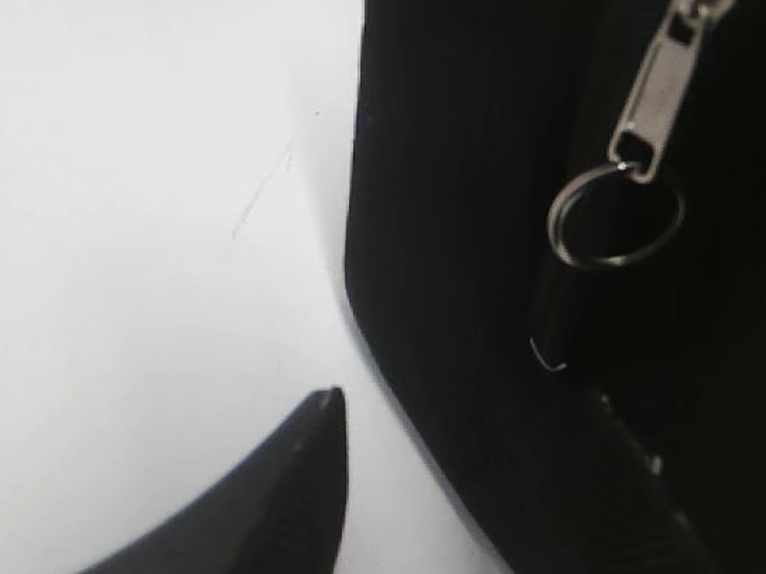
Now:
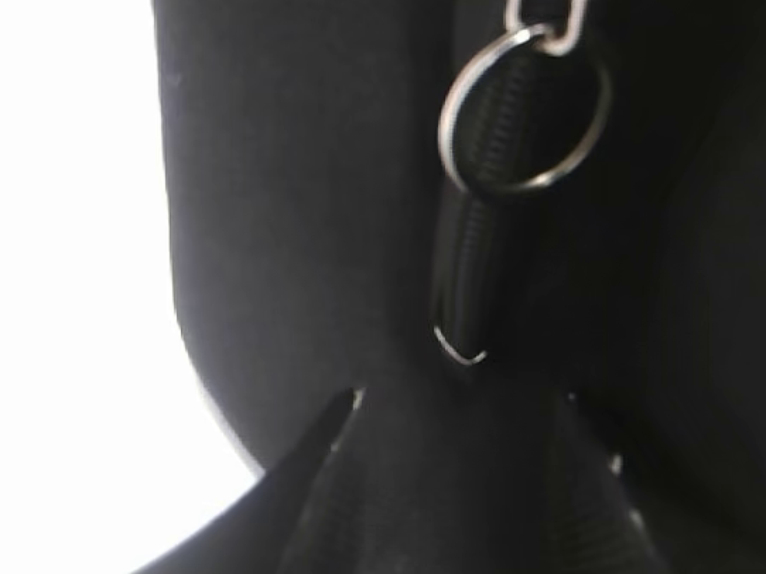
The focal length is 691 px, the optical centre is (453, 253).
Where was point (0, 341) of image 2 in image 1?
[234, 313]
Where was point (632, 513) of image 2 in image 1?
on the gripper
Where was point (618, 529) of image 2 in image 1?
on the gripper
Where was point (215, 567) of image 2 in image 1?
on the gripper
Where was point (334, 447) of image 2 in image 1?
on the gripper
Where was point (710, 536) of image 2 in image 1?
on the gripper
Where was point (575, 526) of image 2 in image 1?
on the gripper
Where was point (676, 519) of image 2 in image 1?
on the gripper
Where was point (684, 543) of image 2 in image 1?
on the gripper
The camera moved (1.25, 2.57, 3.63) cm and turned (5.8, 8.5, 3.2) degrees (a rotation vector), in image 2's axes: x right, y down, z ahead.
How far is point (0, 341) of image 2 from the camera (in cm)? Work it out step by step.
Match in image 1: (234, 313)
Lens distortion: small
With the camera's turn undone = (234, 313) rotated by (-5.8, -8.5, -3.2) degrees = (116, 407)
Shift in x = 116 - 0 = 116 px
Pixels from centre = 116 - 453 = -337 px
Depth = (focal length * move right - pixels from centre * move ahead) / shift = (691 * 1.25 - (-337) * 3.63) / 116 = (863.75 - (-1223.31)) / 116 = 2087.06 / 116 = 18.0 cm
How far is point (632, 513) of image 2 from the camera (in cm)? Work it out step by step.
Match in image 1: it moves with the camera, so can't triangulate
Estimated depth ≈ 8.0 cm
